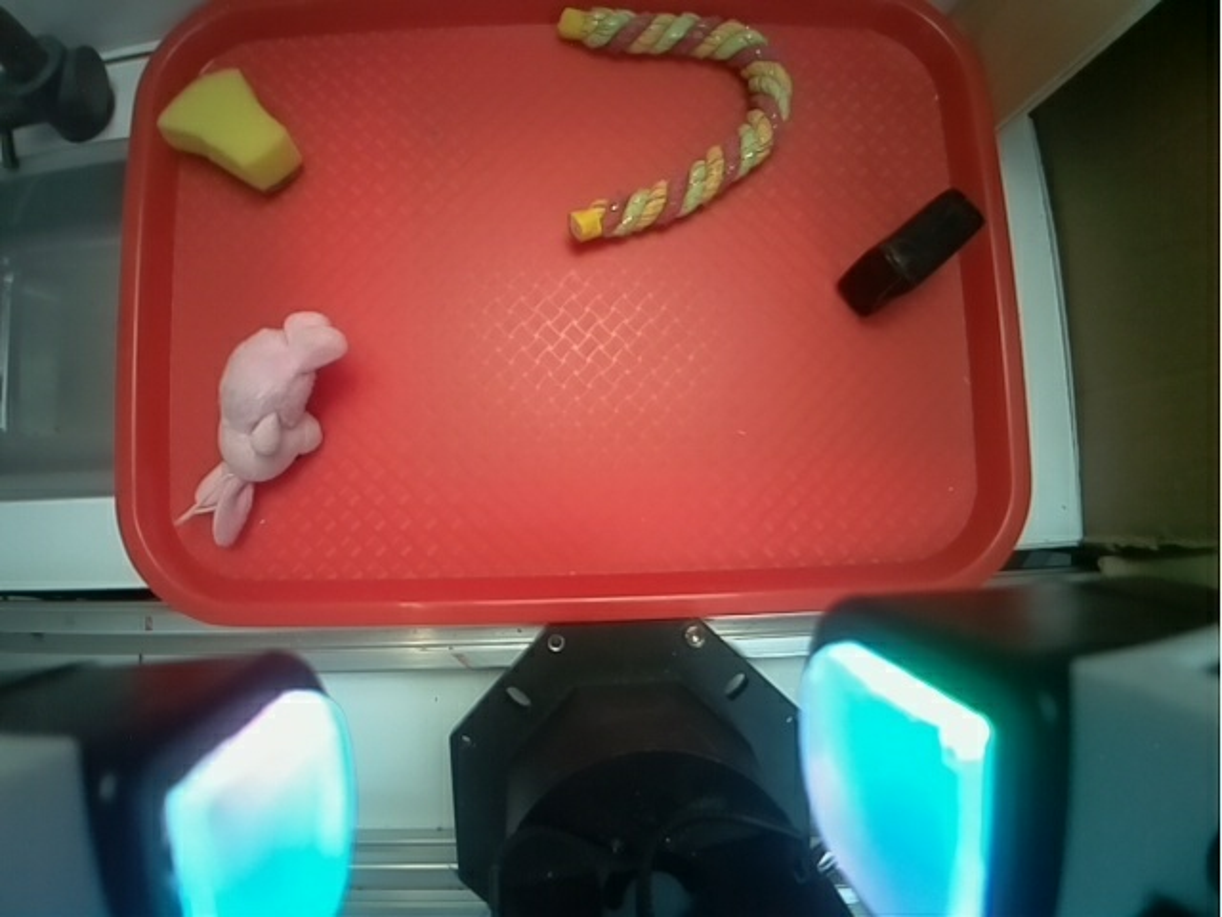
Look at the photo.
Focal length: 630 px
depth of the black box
10.0 inches
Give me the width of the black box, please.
0.9 inches
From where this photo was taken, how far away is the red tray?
10.9 inches
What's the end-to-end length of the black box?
2.5 inches
